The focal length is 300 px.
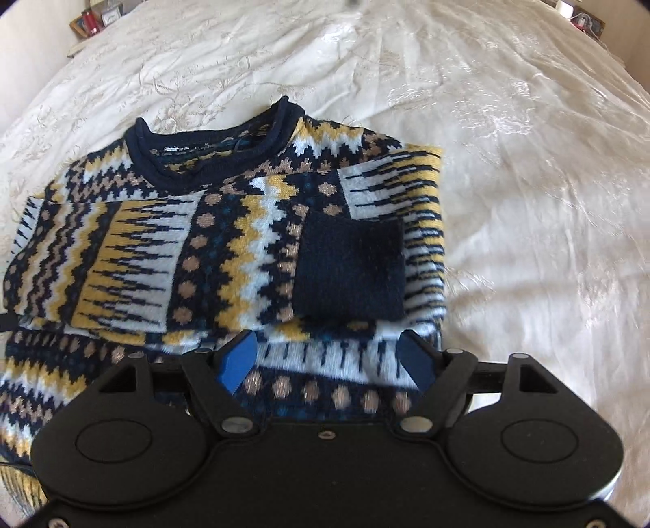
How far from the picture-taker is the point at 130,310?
0.173 metres

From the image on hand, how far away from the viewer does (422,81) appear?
0.284 meters

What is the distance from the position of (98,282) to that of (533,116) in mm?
449

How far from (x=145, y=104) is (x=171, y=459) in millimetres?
405

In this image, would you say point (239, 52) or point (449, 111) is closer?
point (449, 111)

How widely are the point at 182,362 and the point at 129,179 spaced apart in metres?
0.241

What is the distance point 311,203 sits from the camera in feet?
0.703

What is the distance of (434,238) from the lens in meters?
0.188

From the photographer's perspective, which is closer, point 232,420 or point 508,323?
point 232,420

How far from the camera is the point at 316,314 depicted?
6.83 inches

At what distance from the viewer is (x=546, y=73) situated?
1.023 feet

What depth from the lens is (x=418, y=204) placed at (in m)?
0.195

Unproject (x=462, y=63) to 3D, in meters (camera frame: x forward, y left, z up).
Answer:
(0.316, -0.183, 0.278)

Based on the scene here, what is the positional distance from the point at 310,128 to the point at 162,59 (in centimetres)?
36.1

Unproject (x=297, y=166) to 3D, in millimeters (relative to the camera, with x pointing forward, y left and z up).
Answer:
(231, 25, 80)

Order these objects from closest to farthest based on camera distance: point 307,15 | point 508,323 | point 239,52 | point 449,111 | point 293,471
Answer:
point 293,471 → point 508,323 → point 449,111 → point 239,52 → point 307,15

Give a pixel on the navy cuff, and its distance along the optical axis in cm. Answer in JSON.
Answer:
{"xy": [349, 268], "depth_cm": 18.6}

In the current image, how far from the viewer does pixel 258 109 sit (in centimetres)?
26.8
